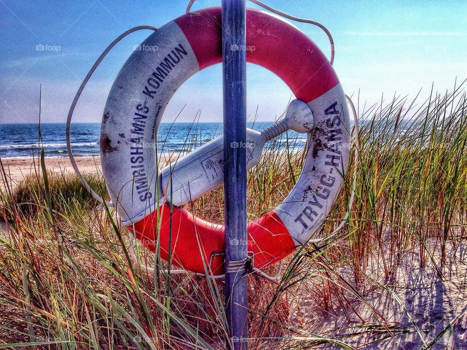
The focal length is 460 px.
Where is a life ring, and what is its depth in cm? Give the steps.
Location: (147, 114)
Endpoints: (116, 203), (332, 69)
Apparent size = sqrt((332 - 116)**2 + (203 - 69)**2) = 254 px
Real size ~ 72.0 cm
Depth = focal length * real size / apparent size = 460 * 72.0 / 254 = 130.4 cm
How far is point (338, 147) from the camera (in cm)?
138.4
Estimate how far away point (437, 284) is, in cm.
143.3
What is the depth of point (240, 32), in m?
1.178
